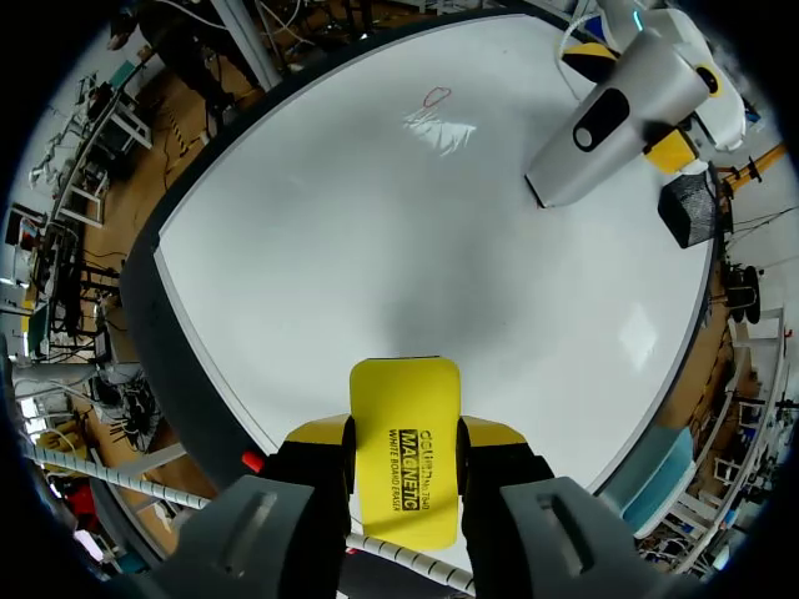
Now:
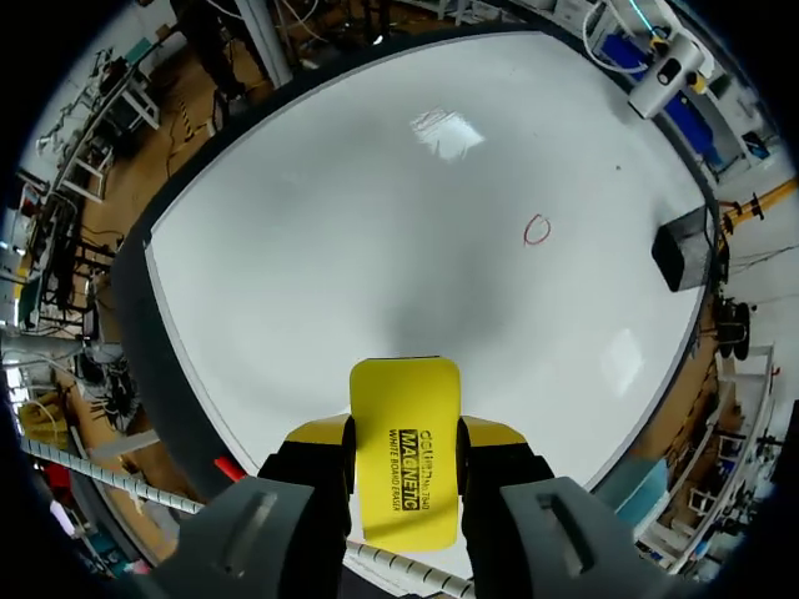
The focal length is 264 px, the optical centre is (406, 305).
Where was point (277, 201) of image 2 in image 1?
[275, 202]
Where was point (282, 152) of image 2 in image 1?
[277, 154]
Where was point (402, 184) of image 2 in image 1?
[399, 175]
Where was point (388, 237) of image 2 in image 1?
[390, 228]
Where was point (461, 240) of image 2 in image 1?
[462, 226]
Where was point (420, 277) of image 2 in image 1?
[424, 265]
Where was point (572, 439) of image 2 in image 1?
[590, 421]
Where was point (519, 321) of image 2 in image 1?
[528, 303]
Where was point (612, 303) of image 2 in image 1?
[618, 280]
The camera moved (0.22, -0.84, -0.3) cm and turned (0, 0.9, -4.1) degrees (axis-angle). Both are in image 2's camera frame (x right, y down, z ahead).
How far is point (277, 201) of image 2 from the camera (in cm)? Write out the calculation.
Match in image 1: (275, 202)
Lens distortion: too large to triangulate
Depth ≈ 22.0 cm
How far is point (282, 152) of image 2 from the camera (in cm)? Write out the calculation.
Match in image 1: (277, 154)
Lens distortion: too large to triangulate
Depth ≈ 22.7 cm
